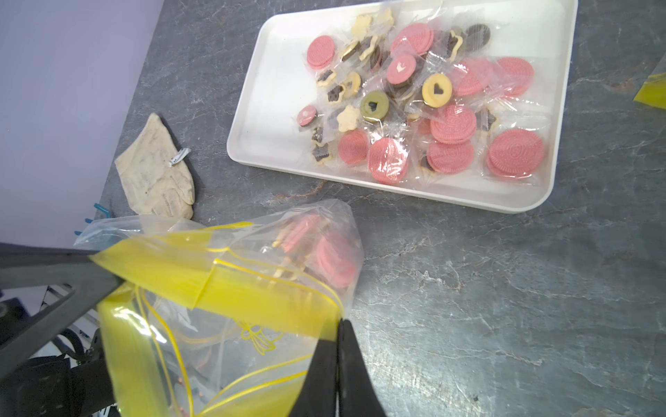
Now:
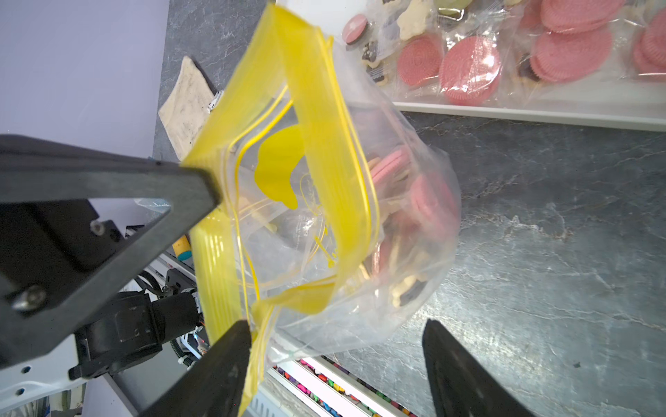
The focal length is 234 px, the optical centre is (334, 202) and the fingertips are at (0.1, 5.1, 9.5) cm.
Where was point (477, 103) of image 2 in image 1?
[393, 182]
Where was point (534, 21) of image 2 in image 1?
[427, 131]
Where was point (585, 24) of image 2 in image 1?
[454, 140]
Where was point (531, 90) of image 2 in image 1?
[429, 177]
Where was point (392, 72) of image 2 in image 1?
[335, 152]
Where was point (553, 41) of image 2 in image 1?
[438, 147]
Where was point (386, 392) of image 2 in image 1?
out of view
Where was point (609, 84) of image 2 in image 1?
[475, 178]
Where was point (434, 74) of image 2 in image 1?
[363, 158]
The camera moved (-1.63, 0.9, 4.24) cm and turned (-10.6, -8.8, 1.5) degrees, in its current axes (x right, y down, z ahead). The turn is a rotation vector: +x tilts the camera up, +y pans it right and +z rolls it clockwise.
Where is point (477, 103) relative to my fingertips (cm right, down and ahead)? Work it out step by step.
In image 1: (393, 182)
Lens distortion: small
Corrected for the turn = (393, 182) rotated by (10.6, 8.8, -1.5) degrees = (435, 133)
Parallax in x = 435 - 477 = -42 px
Pixels from centre = 435 - 334 = 101 px
Depth = (focal length * move right - pixels from centre * move ahead) / parallax = (234 * (-1.63) - 101 * 4.24) / (-42) = (-381.42 - 428.24) / (-42) = -809.66 / (-42) = 19.3 cm
Right of the camera ~ 11.8 cm
Down from the camera ~ -7.7 cm
From the fingertips = (right, down, depth) - fingertips = (11.8, -7.7, 19.3) - (0.1, 5.1, 9.5) = (11.7, -12.8, 9.8) cm
Between the fingers? no
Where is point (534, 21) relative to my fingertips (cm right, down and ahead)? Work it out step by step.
In image 1: (427, 131)
Lens distortion: small
Corrected for the turn = (427, 131) rotated by (10.6, 8.8, -1.5) degrees = (479, 68)
Parallax in x = 479 - 534 = -55 px
Pixels from centre = 479 - 334 = 145 px
Depth = (focal length * move right - pixels from centre * move ahead) / parallax = (234 * (-1.63) - 145 * 4.24) / (-55) = (-381.42 - 614.8) / (-55) = -996.22 / (-55) = 18.1 cm
Right of the camera ~ 15.6 cm
Down from the camera ~ -13.2 cm
From the fingertips = (right, down, depth) - fingertips = (15.6, -13.2, 18.1) - (0.1, 5.1, 9.5) = (15.5, -18.3, 8.6) cm
Between the fingers? no
